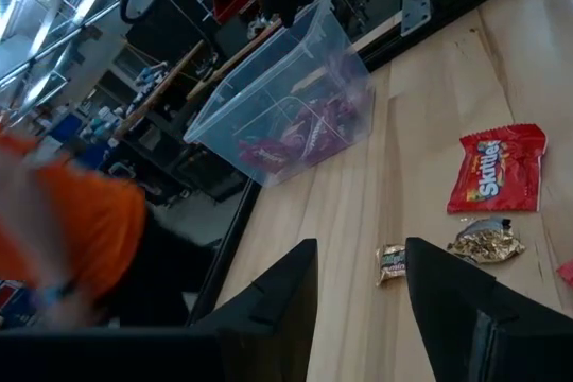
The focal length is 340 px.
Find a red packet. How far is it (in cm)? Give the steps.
Pixel: (498, 171)
Endpoints: (459, 169), (540, 167)
Apparent size = √((540 − 459)² + (169 − 167)²) = 81 px
Physical size ≈ 6.3 cm
Distance from the camera = focal length × physical size / apparent size = 340 × 6.3 / 81 = 26.4 cm
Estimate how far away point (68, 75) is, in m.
4.413
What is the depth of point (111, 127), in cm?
357.1
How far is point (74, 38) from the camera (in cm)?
429.8
